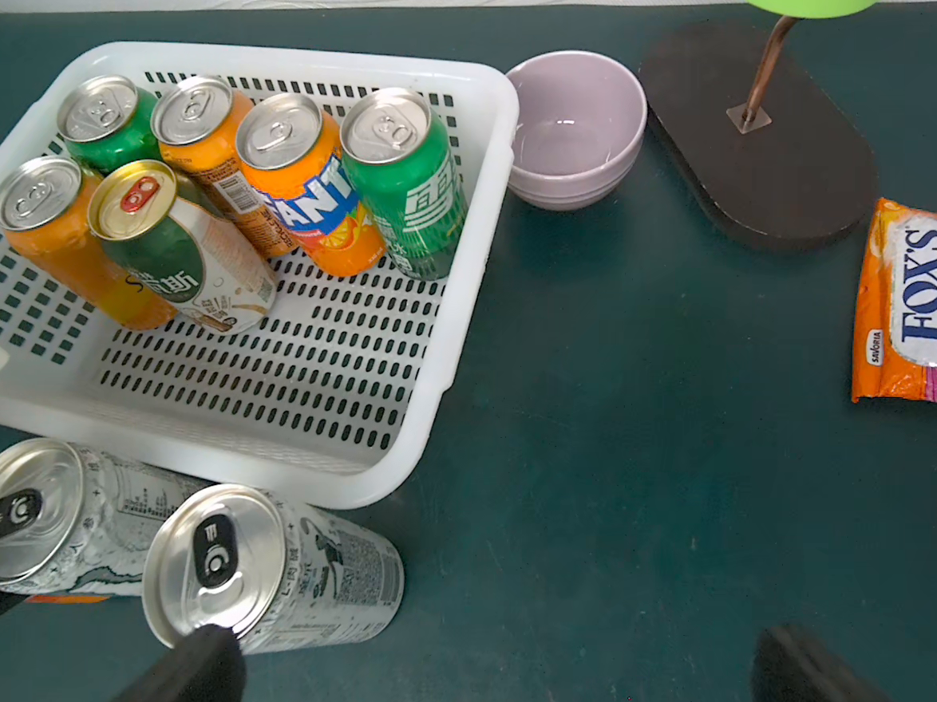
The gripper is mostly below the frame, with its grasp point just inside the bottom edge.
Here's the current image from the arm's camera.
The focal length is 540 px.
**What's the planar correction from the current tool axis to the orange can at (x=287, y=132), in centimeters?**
left 12.2 cm and up 5.5 cm

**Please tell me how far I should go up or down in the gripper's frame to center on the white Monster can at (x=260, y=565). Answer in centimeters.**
down 6.3 cm

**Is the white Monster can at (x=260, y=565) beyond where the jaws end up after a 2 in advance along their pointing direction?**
yes

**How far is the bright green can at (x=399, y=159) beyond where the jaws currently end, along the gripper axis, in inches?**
10.0 in

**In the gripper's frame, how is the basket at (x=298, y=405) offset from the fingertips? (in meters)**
left 0.134 m, down 0.111 m and forward 0.259 m

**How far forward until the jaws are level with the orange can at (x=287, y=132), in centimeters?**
28.1 cm

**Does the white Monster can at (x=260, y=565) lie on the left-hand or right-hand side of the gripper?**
left

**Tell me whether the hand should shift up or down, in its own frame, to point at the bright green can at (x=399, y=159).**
up

